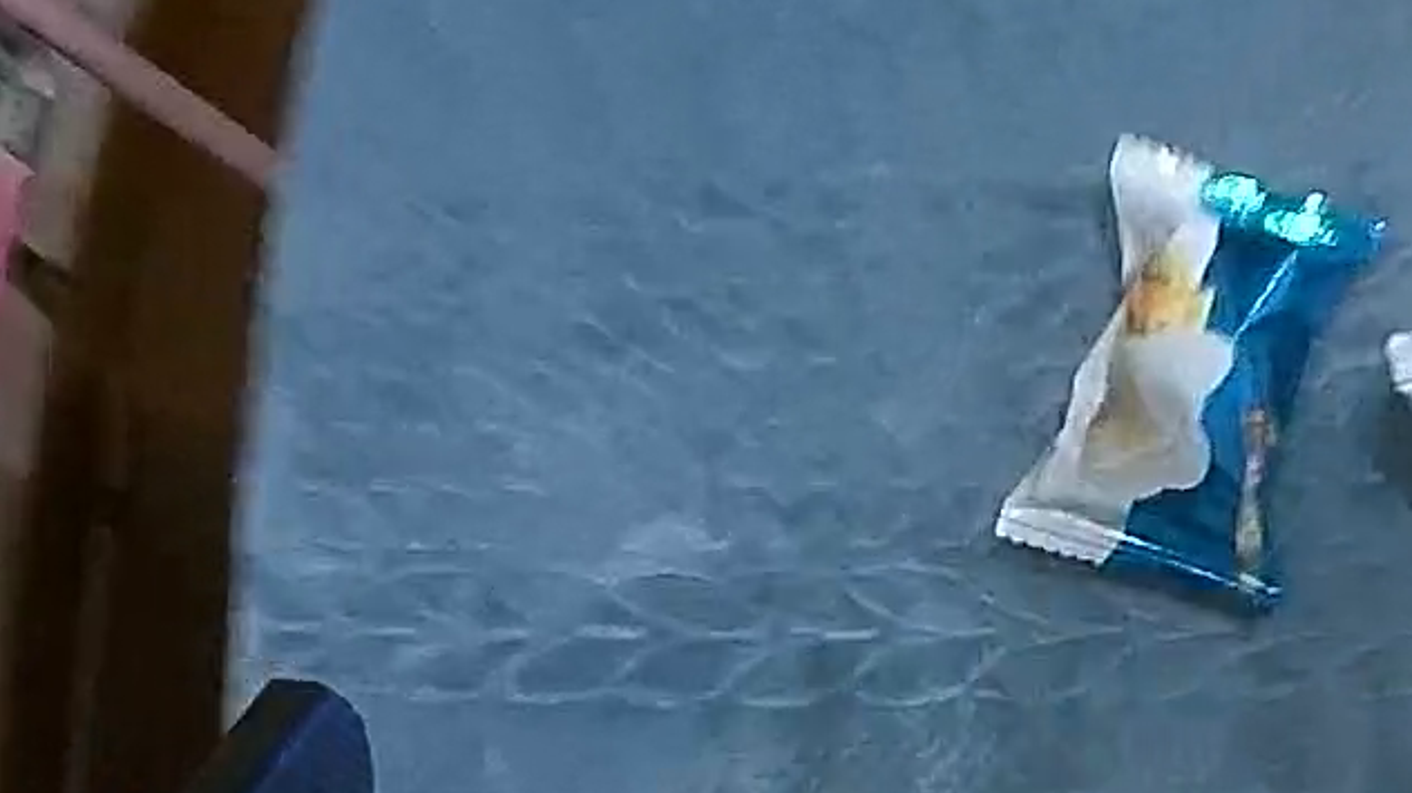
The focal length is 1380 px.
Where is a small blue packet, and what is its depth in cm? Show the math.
Pixel: (1174, 421)
Edge pixels: (1134, 568), (1255, 184)
Size in the image = √((1255 − 1134)² + (568 − 184)²) = 403 px
Actual size ≈ 7.3 cm
Depth = focal length × actual size ÷ size in the image = 1380 × 7.3 ÷ 403 = 25.0 cm
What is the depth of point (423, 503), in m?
0.248
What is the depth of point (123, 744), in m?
0.883
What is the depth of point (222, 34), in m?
1.101
